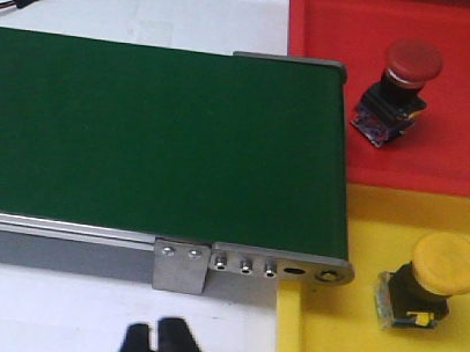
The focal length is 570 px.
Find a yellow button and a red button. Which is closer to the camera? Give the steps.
Yellow button: at (447, 263), depth ≈ 31.2 cm
Red button: at (413, 60), depth ≈ 38.6 cm
Compare the depths: 31.2 < 38.6
Closer to the camera: yellow button
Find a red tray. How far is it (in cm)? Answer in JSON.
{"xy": [357, 0], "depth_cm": 53.4}
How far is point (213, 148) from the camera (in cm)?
35.8
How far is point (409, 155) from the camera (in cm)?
43.9
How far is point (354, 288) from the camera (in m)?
0.38
